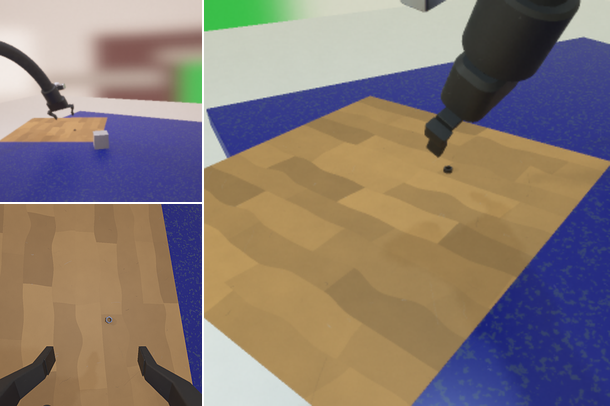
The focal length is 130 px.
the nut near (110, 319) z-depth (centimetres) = 19.6
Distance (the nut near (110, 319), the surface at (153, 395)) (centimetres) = 13.0
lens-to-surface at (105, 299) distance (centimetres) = 20.3
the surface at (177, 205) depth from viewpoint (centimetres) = 27.7
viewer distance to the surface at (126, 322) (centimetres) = 20.4
